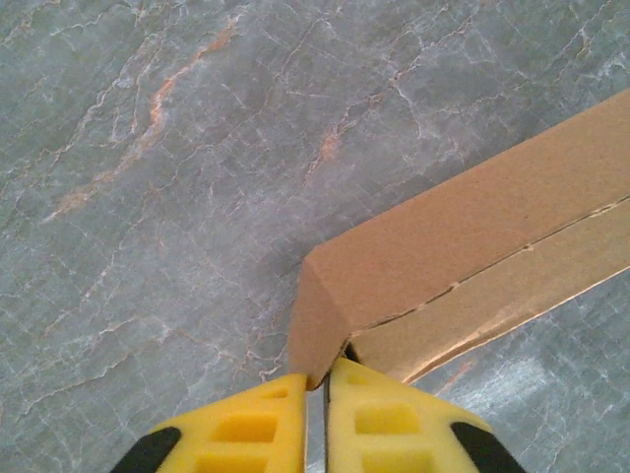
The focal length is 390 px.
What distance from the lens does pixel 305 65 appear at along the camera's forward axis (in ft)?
0.84

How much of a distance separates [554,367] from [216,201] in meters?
0.25

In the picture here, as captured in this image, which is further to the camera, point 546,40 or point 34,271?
point 546,40

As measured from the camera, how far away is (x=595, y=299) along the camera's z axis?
0.26 m

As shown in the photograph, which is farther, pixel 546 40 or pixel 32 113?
pixel 546 40

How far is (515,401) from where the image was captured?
25.0 centimetres

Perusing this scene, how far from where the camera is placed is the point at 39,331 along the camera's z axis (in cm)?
23.7

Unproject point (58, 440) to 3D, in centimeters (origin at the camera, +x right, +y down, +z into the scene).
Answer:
(-15.3, 12.4, 23.4)

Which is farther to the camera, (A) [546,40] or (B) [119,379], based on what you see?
(A) [546,40]

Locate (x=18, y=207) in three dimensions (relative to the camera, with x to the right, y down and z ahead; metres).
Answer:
(-0.183, -0.019, 0.240)

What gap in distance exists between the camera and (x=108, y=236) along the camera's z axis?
24.2 centimetres

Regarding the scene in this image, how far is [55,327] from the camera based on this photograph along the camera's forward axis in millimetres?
237

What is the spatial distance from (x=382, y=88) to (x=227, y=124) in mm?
105

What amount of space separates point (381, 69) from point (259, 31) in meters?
0.09

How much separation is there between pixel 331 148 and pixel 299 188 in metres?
0.03

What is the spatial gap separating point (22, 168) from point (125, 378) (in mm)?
147

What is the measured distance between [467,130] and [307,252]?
0.443 feet

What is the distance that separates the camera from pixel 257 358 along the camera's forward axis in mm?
243

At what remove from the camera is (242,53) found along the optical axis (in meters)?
0.25

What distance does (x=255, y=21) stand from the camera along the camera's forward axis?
256 millimetres

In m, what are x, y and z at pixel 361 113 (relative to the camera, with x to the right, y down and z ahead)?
(0.034, -0.082, 0.256)
